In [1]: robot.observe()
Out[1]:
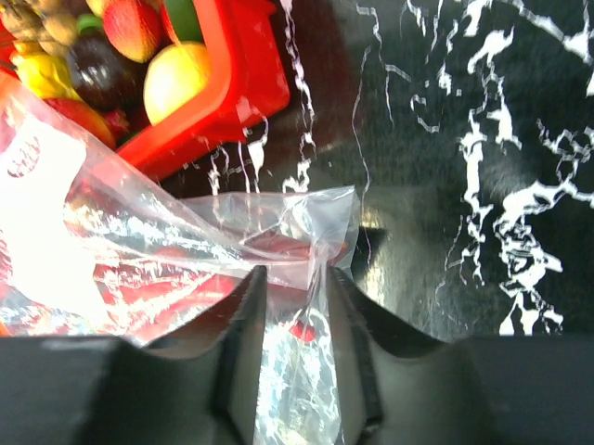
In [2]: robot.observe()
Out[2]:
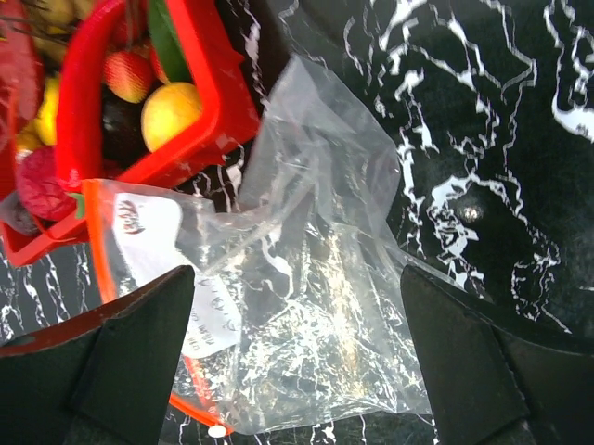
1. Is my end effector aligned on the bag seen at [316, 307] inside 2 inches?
Nope
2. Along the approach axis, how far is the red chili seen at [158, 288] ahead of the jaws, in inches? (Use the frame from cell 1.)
1.3
